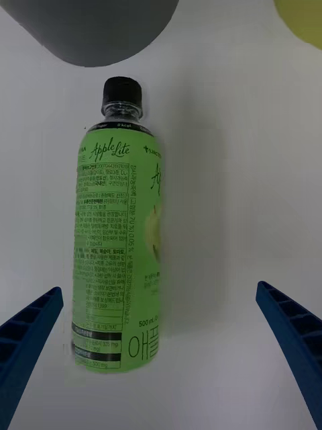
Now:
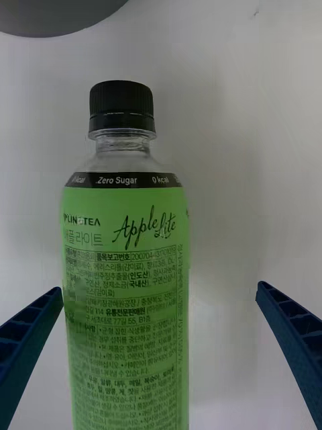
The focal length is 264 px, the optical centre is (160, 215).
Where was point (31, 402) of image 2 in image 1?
[62, 321]
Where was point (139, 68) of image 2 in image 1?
[156, 80]
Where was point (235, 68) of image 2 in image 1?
[219, 75]
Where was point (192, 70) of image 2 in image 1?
[190, 79]
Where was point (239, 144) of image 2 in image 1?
[224, 124]
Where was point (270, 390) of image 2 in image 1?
[256, 325]
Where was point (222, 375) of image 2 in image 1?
[214, 308]
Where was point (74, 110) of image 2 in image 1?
hidden
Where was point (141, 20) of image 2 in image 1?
[158, 52]
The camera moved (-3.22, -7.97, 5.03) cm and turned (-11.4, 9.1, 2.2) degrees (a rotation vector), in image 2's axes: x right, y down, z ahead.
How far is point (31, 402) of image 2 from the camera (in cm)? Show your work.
Match in image 1: (62, 321)
Lens distortion: small
Without the rotation = (62, 321) rotated by (11.4, -9.1, -2.2) degrees = (22, 273)
Shift in y = 273 − 402 = -129 px
Pixels from centre = 273 − 215 = 58 px
Depth = (focal length × move down − pixels from centre × move ahead) / shift = (264 × (-7.97) − 58 × 5.03) / (-129) = (-2104.08 − 291.74) / (-129) = -2395.82 / (-129) = 18.6 cm
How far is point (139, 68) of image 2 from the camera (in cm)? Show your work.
Match in image 1: (156, 80)
Lens distortion: small
Without the rotation = (156, 80) rotated by (11.4, -9.1, -2.2) degrees = (103, 3)
Shift in y = 3 − 68 = -65 px
Pixels from centre = 3 − 215 = -212 px
Depth = (focal length × move down − pixels from centre × move ahead) / shift = (264 × (-7.97) − (-212) × 5.03) / (-65) = (-2104.08 − (-1066.36)) / (-65) = -1037.72 / (-65) = 16.0 cm
